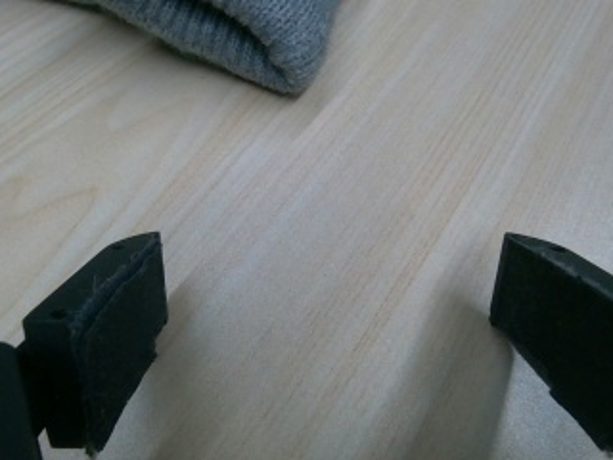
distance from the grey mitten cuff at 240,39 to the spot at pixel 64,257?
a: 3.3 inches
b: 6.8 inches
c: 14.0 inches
a
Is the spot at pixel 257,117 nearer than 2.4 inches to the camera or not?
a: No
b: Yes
a
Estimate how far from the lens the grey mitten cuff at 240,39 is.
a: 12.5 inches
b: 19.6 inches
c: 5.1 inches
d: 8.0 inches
c
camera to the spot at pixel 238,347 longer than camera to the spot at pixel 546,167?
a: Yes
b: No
b
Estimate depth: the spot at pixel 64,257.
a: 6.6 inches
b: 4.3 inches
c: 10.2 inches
b
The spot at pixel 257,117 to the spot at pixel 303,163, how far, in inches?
0.9 inches
